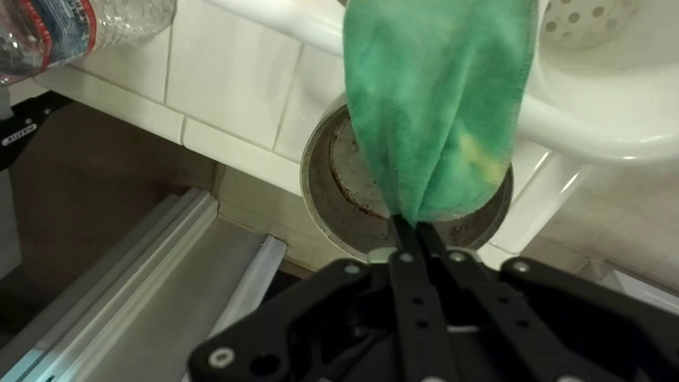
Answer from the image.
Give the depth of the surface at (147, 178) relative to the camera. about 1.455 m
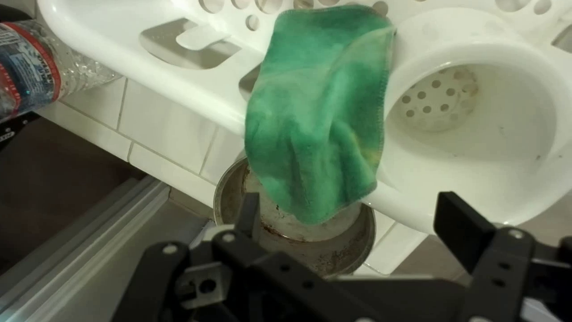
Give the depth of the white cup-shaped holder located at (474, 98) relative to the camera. about 0.272 m
